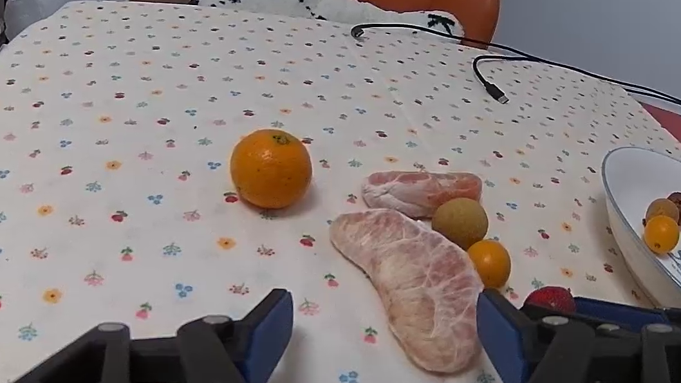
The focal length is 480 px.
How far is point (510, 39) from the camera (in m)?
1.702
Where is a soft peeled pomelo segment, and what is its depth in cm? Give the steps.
Pixel: (416, 291)
Edges: (383, 306), (465, 252)
Apparent span = √((465 - 383)² + (306 - 252)²) = 98 px
Physical span ≈ 4.2 cm
Distance from the camera = focal length × physical span / apparent span = 480 × 4.2 / 98 = 20.6 cm
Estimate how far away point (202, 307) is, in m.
0.169
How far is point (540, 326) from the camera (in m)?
0.110
